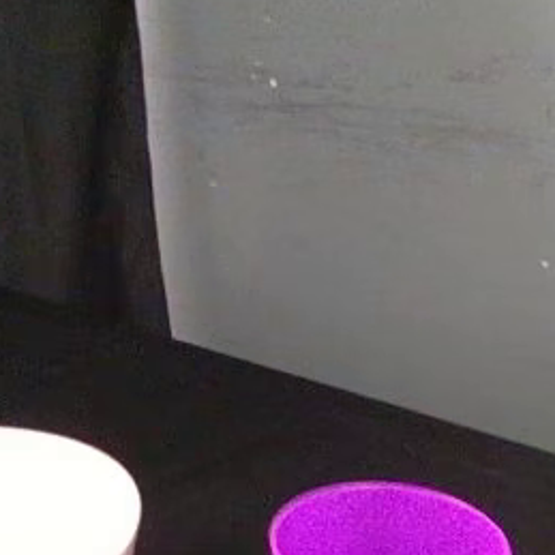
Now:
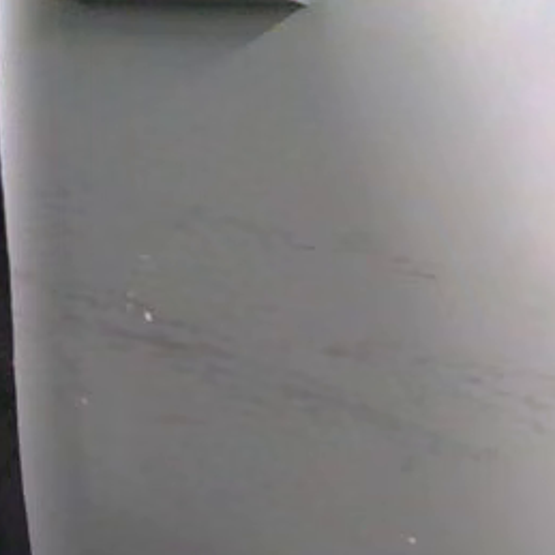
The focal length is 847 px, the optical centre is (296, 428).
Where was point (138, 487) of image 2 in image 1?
[268, 263]
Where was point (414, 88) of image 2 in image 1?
out of view
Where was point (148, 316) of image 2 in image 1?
[273, 82]
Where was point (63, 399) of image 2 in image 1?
[193, 188]
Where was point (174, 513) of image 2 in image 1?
[305, 283]
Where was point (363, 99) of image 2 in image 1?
out of view
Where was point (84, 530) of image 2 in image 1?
[218, 319]
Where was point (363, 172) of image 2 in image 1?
out of view
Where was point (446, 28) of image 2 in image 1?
out of view
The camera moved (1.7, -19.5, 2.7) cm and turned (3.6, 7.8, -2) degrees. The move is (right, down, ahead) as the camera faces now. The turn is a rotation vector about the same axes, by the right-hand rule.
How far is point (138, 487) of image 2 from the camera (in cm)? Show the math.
Same point in image 1: (268, 263)
Lens distortion: small
Corrected for the turn = (268, 263) rotated by (-3.6, -7.8, 2) degrees = (157, 313)
Parallax in y = 313 − 487 = -174 px
Pixels from centre = 313 − 428 = -115 px
Depth = (focal length × move down − pixels from centre × move ahead) / parallax = (847 × (-19.5) − (-115) × 2.7) / (-174) = (-16516.5 − (-310.5)) / (-174) = -16206 / (-174) = 93.1 cm
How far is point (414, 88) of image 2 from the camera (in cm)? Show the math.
Same point in image 1: out of view, so can't triangulate
Depth by eye ≈ 67.2 cm
